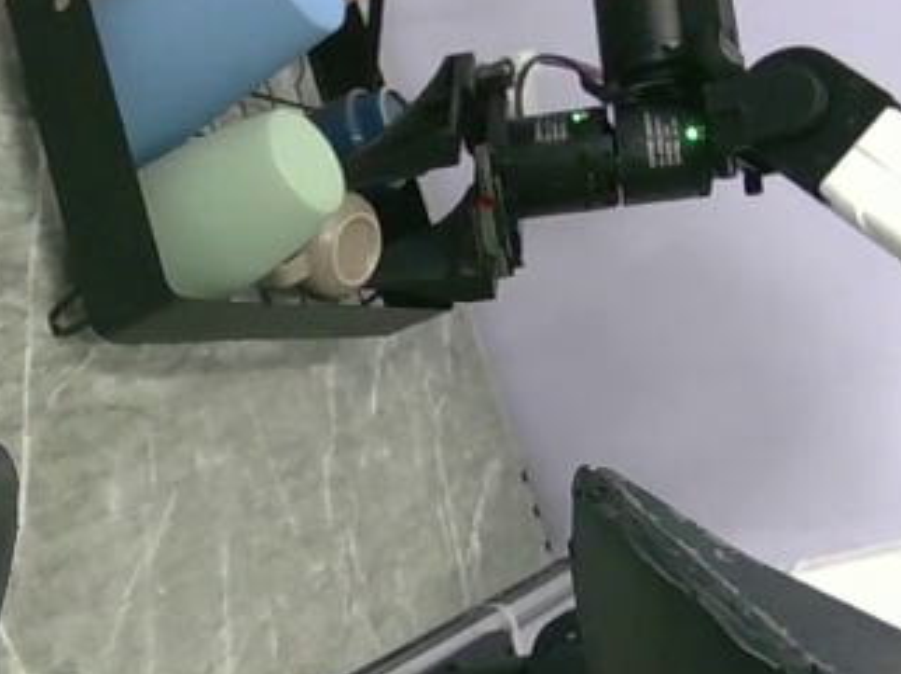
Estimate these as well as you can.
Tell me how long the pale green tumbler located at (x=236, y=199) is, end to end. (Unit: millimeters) My estimate is 92 mm.
